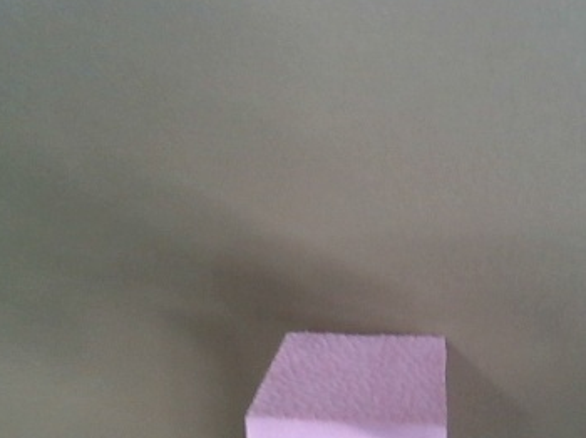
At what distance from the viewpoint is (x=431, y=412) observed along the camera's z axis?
181 millimetres

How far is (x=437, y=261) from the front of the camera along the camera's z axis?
0.221 m

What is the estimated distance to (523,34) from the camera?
19.4 centimetres

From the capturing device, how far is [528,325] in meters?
0.221

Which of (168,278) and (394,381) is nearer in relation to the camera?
(394,381)

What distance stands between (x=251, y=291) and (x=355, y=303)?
0.038 meters

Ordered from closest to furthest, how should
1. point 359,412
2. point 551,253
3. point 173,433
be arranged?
1. point 359,412
2. point 551,253
3. point 173,433

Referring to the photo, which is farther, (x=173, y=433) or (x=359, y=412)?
(x=173, y=433)

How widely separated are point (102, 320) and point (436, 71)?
155mm

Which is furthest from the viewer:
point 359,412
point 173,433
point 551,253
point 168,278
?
point 173,433

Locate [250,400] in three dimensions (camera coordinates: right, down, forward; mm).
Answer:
(-17, 72, 254)

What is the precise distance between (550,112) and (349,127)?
0.064m

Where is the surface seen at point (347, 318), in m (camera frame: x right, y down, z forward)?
(0.020, 0.036, 0.235)

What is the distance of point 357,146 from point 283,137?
0.081ft

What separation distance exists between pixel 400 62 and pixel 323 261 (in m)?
0.072

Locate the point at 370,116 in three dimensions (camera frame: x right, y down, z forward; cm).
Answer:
(2.6, -3.3, 21.1)

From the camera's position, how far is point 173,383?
0.259m

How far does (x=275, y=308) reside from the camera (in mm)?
239

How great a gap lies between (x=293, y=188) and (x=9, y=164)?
10.3 centimetres

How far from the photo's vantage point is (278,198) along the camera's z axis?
0.743 ft

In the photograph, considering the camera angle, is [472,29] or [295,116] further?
[295,116]

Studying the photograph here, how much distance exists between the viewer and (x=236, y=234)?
234 millimetres

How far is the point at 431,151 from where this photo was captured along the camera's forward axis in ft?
0.690
